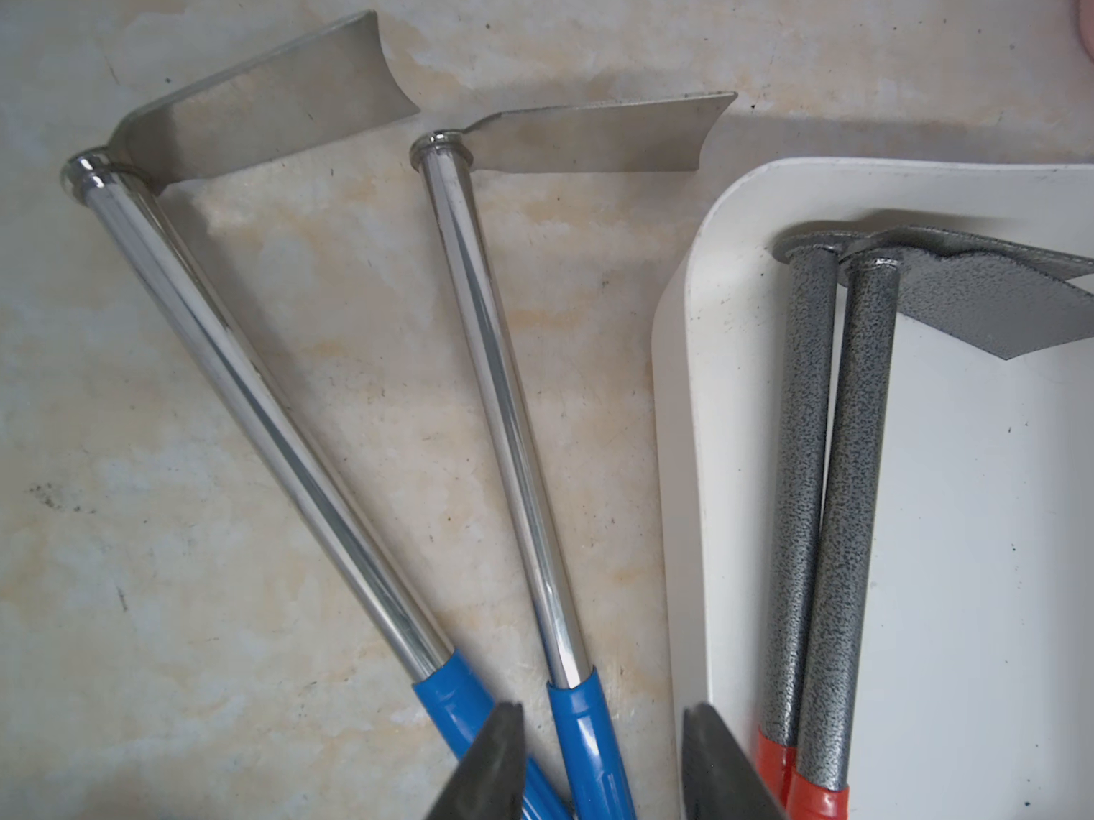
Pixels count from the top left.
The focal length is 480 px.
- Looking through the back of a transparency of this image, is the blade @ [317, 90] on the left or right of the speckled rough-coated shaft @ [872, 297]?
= right
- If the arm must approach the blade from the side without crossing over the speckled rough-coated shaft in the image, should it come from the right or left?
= left
